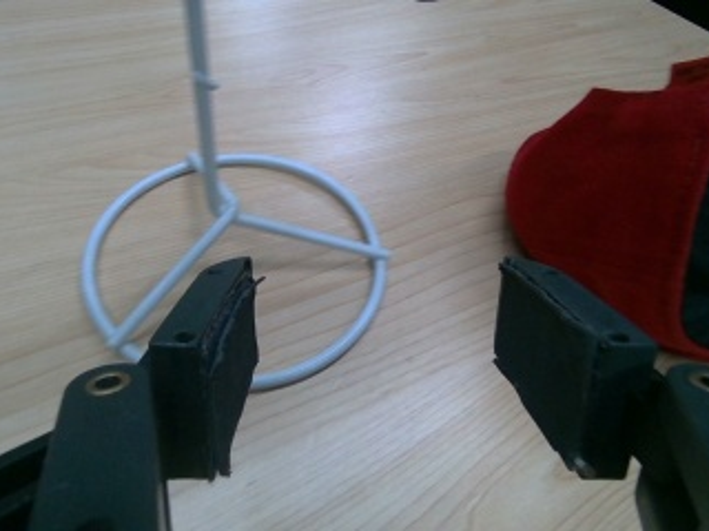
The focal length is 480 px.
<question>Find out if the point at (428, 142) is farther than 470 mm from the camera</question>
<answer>No</answer>
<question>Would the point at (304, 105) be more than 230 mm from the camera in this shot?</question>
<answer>Yes</answer>
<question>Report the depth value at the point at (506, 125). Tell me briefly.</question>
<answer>The depth of the point at (506, 125) is 329 mm.</answer>
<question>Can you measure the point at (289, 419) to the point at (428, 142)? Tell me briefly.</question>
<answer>The point at (428, 142) lies at a distance from the point at (289, 419) of about 196 mm.</answer>
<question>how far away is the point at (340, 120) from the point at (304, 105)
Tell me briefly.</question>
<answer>From the point at (304, 105) to the point at (340, 120) it is 26 mm.</answer>
